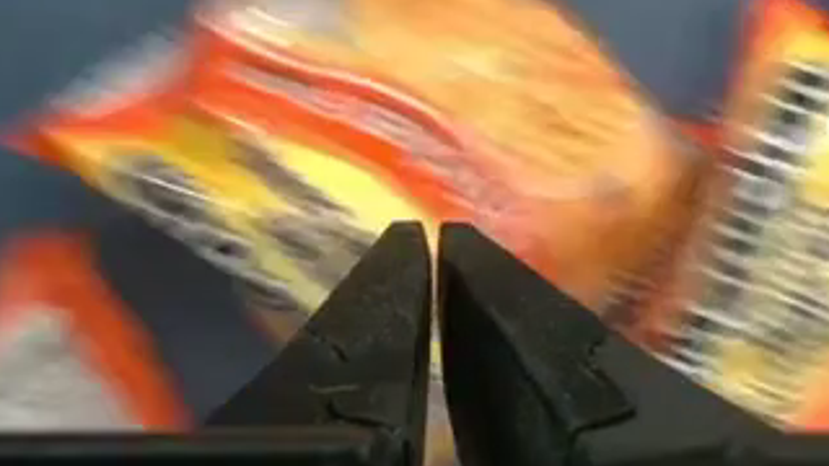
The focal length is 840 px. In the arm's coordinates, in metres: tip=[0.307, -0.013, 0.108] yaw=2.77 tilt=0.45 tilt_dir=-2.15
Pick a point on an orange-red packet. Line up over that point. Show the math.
Orange-red packet: pixel (351, 130)
Spot straight below the gripper: (353, 223)
Error right in the image ≈ -0.005 m
Error up in the image ≈ 0.022 m
Image right, in the arm's axes = (cos(yaw), sin(yaw)) = (cos(2.77), sin(2.77)) = (-0.932, 0.363)
Image up, in the arm's axes = (-sin(yaw), cos(yaw)) = (-0.363, -0.932)
Move = error right · image right + error up · image up = -0.005 · (-0.932, 0.363) + 0.022 · (-0.363, -0.932) = (-0.003, -0.022) m
Target = tip + move = (0.307, -0.013) + (-0.003, -0.022) = (0.304, -0.035) m
Length of the move = √((-0.003)² + (-0.022)²) = 0.022 m
Lined up already (within 0.02 m)? 0.022 ≥ 0.02, so no
